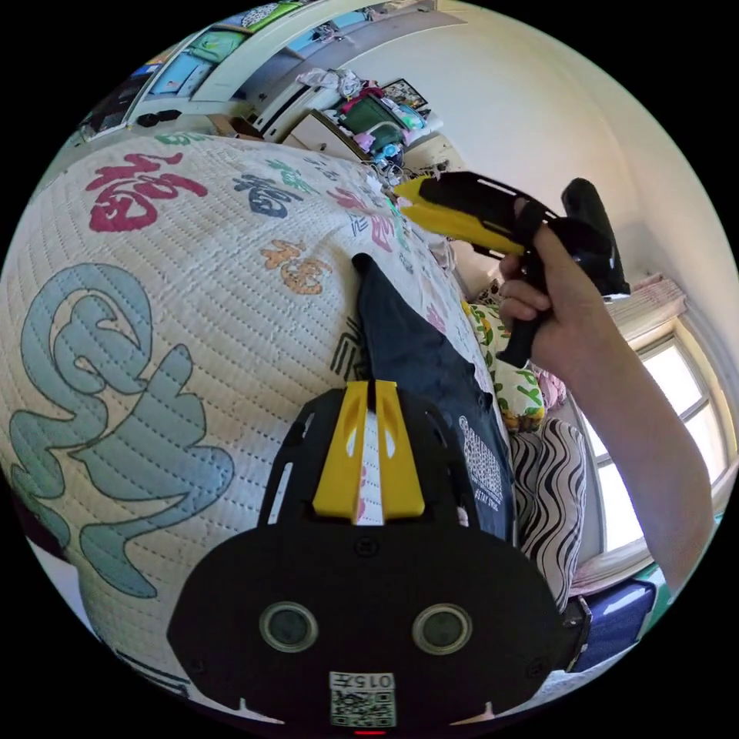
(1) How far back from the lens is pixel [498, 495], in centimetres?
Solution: 43.6 cm
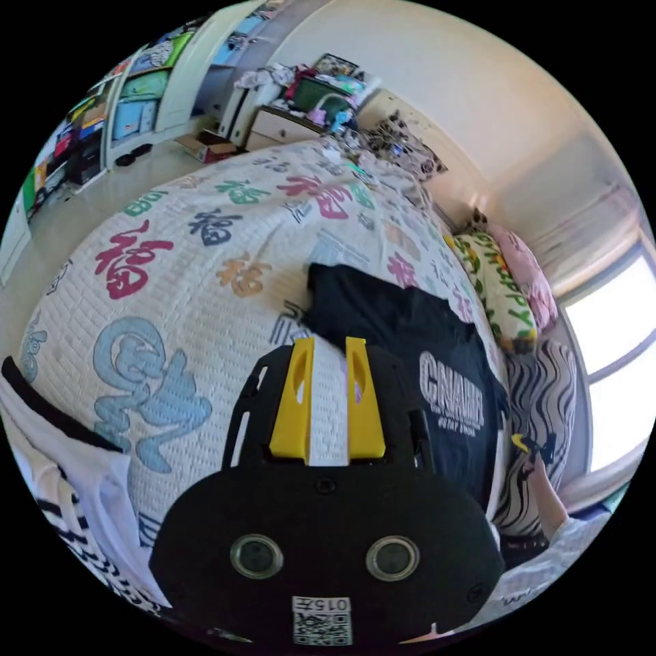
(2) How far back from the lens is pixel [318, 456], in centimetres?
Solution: 19.1 cm
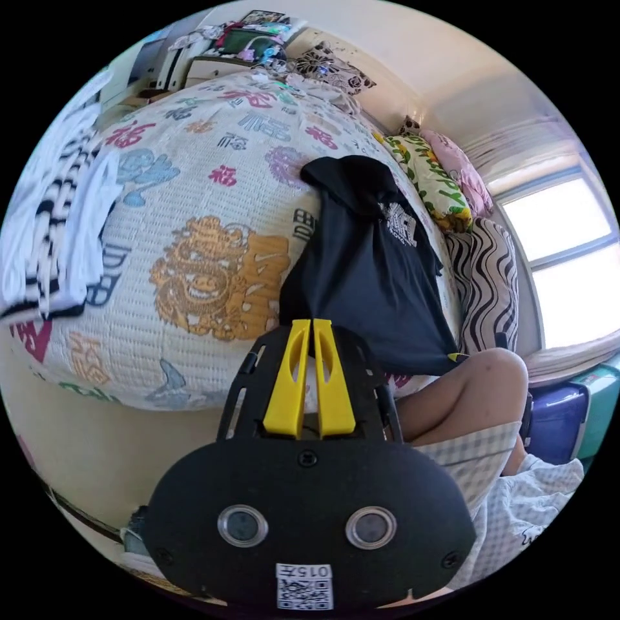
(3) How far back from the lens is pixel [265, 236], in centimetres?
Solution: 23.8 cm
